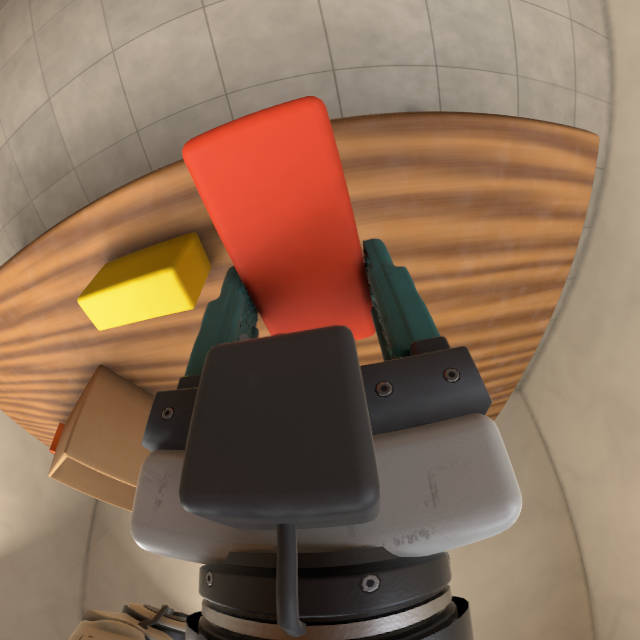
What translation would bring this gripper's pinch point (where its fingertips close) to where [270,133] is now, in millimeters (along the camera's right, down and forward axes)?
(-11, -42, -66)

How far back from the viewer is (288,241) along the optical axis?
121 millimetres

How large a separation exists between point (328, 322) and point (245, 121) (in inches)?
4.15

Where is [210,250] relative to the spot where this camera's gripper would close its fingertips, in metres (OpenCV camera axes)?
(-0.137, -0.065, 0.200)

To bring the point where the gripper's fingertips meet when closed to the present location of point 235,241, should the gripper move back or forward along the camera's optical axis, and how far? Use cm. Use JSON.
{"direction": "back", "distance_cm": 3.7}

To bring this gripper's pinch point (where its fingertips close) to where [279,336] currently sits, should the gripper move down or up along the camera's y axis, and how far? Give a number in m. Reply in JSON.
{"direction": "down", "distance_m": 0.029}

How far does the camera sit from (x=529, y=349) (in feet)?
1.811

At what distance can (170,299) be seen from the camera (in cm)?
29.4

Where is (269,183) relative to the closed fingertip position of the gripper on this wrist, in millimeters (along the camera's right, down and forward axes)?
(-13, -27, -53)

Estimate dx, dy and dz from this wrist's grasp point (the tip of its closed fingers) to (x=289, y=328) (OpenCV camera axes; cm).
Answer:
(-1.0, 3.1, 0.0)

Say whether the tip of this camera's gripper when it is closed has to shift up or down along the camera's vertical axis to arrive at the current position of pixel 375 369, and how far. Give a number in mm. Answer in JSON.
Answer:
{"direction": "down", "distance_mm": 39}

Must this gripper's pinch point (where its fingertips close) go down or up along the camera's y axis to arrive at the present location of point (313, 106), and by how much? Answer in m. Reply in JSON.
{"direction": "up", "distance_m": 0.051}

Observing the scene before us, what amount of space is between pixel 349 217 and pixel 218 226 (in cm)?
5.6

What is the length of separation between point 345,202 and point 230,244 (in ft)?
0.173

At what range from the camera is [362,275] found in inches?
5.40

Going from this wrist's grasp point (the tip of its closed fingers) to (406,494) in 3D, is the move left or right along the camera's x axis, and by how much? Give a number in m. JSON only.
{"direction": "right", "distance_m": 0.024}

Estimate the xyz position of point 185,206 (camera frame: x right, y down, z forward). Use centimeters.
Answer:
(-16.4, -13.9, 31.0)

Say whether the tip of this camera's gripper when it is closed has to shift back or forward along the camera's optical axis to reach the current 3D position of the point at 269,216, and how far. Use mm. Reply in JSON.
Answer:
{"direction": "back", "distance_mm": 43}

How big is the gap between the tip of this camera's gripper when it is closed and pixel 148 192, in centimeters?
27.7

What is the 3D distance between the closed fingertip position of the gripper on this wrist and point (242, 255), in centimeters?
4.2
